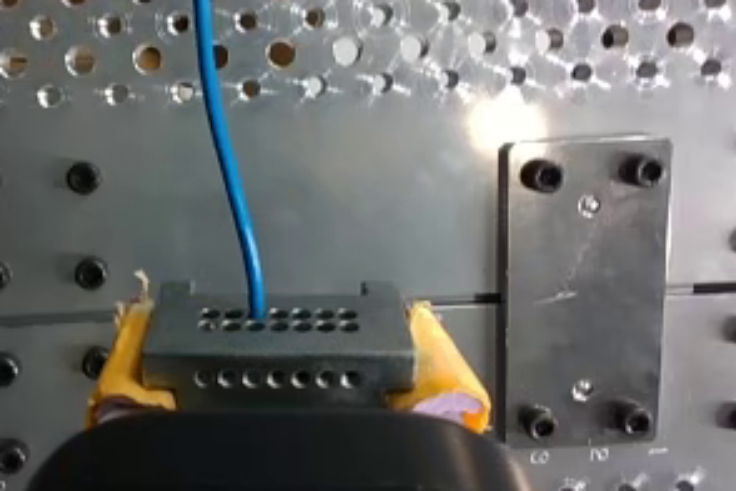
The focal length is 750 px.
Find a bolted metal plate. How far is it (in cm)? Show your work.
Pixel: (584, 229)
Endpoints: (583, 445), (587, 142)
Size in the image = sqrt((587 - 583)^2 + (445 - 142)^2) = 303 px
Actual size: about 9.8 cm
Depth = focal length * actual size / size in the image = 750 * 9.8 / 303 = 24.3 cm
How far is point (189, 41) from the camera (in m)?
0.23
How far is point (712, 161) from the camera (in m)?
0.23
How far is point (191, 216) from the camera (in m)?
0.23
